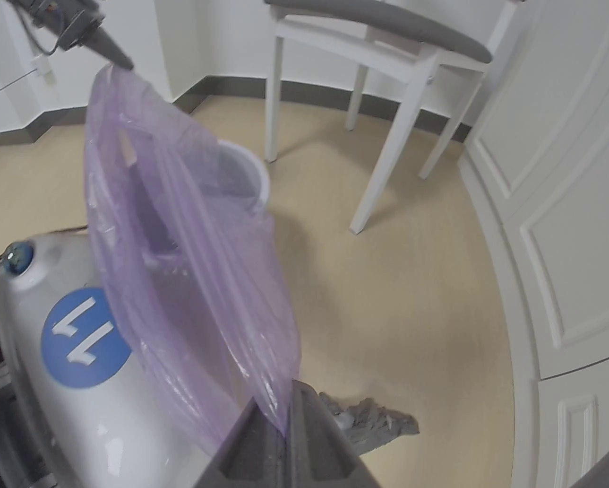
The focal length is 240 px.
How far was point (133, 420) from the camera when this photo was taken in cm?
12.3

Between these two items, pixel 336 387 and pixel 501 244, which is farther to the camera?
pixel 501 244

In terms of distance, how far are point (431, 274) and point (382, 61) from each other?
0.457 metres

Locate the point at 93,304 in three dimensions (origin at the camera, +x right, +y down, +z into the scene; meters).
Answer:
(-0.190, 0.053, 0.169)

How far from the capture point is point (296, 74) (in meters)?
0.877

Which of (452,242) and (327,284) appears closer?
(327,284)

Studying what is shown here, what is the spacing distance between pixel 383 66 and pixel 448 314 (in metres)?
0.503

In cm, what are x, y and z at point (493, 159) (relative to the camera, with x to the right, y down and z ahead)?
(58.3, -26.3, 63.7)

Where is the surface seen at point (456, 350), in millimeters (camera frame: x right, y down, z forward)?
(329, 221, 451)

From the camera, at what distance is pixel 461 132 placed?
951mm

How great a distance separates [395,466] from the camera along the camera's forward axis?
314mm

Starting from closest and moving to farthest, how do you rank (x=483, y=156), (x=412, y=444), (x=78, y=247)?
1. (x=78, y=247)
2. (x=412, y=444)
3. (x=483, y=156)

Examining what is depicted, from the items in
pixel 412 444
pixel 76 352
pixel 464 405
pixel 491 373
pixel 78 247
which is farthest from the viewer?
pixel 491 373

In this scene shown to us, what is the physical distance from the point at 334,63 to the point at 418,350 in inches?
39.06

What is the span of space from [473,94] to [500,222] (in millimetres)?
348

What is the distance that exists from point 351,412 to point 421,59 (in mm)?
512

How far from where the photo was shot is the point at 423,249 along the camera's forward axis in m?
0.595

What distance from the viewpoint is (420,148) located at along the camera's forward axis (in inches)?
35.17

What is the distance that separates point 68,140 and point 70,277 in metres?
1.045

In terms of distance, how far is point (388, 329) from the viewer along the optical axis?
463 millimetres

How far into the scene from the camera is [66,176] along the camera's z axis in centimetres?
58.6

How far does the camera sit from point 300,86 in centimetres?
91.3

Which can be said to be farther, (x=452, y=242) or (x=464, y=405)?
(x=452, y=242)
